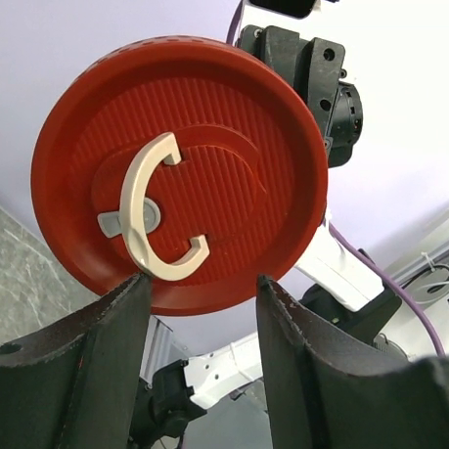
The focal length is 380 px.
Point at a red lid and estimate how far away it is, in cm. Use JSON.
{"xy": [248, 184], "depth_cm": 14.7}
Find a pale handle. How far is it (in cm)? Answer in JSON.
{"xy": [161, 150], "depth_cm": 13.3}
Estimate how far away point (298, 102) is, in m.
0.13
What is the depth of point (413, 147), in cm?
72.1
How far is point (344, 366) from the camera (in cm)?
6.4
